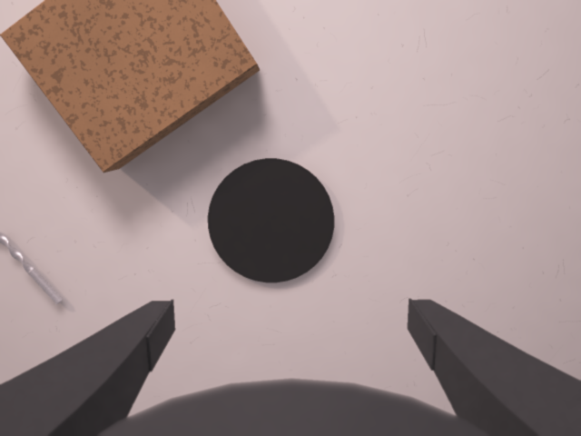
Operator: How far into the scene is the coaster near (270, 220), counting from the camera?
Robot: ~32.4 centimetres
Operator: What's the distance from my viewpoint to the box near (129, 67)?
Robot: ~27.7 centimetres
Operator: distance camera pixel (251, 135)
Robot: ~31.6 centimetres
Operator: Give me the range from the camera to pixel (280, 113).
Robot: ~31.3 centimetres
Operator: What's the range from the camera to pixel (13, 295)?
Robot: ~33.7 centimetres
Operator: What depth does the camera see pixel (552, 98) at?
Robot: ~31.3 centimetres
